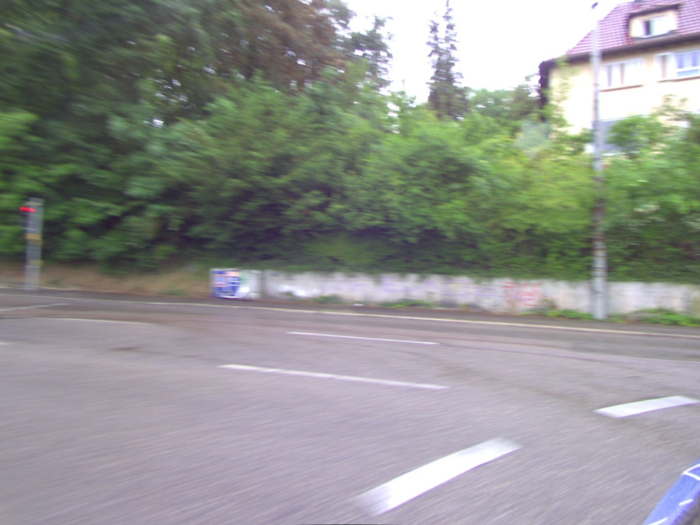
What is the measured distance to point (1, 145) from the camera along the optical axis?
48.6 feet

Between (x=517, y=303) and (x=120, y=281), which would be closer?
(x=517, y=303)

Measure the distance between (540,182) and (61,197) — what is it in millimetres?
18502

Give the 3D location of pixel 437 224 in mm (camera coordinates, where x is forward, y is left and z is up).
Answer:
(13567, -2747, 1143)

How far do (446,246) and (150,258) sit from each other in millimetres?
11890

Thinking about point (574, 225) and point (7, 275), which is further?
point (7, 275)

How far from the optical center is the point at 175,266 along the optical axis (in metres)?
17.8

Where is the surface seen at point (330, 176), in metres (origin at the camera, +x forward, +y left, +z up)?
(15.03, 0.66, 2.89)

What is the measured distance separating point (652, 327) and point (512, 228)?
15.2ft

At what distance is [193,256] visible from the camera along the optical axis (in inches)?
731

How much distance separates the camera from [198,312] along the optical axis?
40.5 feet

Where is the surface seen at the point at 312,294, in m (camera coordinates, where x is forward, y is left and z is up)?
(15.99, 1.38, -1.12)

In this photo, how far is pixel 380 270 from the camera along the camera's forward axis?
50.2 ft

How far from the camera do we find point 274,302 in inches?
601

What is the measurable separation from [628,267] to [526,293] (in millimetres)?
2944

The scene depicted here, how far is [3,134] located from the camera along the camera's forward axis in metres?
15.8

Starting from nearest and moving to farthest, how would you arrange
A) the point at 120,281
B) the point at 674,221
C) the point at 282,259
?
the point at 674,221 < the point at 282,259 < the point at 120,281

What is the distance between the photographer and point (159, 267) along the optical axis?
58.2 feet

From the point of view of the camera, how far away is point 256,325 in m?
9.83

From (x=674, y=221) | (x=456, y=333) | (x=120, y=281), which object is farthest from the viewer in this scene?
(x=120, y=281)

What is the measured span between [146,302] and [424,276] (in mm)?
9411

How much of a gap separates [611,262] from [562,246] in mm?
1421
